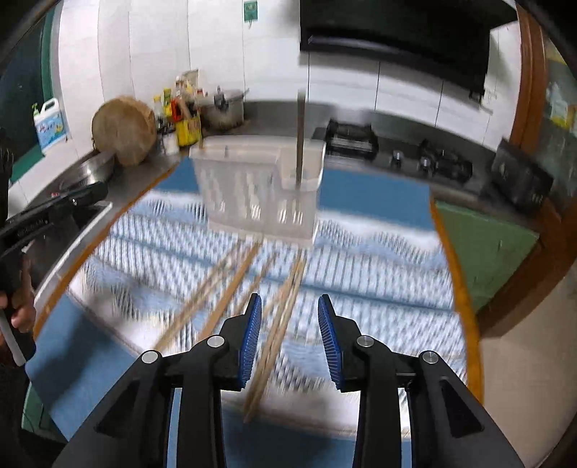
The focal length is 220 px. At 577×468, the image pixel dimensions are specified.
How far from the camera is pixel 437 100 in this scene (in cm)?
71.5

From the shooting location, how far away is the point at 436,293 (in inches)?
10.63

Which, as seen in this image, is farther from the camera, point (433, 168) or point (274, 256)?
point (433, 168)

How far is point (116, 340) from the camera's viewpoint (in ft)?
0.735

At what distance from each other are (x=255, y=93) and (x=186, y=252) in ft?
3.245

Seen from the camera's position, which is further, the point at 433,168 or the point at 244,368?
the point at 433,168

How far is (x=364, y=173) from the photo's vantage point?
485 millimetres

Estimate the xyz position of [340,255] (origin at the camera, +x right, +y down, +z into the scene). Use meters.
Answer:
(0.081, 0.016, 0.330)

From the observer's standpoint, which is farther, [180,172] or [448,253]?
[180,172]

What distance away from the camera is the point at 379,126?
2.934 ft

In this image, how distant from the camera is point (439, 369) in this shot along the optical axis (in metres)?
0.056

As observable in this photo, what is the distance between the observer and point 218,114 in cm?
83.0

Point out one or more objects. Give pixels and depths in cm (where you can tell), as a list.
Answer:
- long utensil handle (300, 144)
- pot (225, 108): 74.2 cm
- white slotted utensil holder (260, 194): 29.9 cm

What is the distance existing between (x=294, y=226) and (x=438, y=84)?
1.073 m

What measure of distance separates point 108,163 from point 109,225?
393 mm

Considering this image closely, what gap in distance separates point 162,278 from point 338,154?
651 mm

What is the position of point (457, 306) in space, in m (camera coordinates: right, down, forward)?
(0.258, 0.094, 0.254)

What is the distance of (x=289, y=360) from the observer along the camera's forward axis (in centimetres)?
22.5
